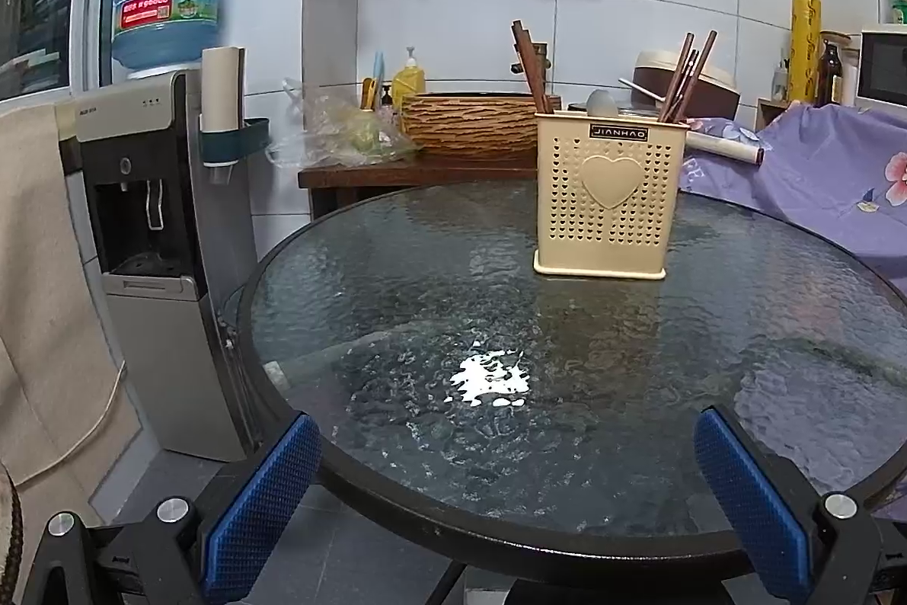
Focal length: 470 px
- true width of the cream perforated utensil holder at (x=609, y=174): 5 inches
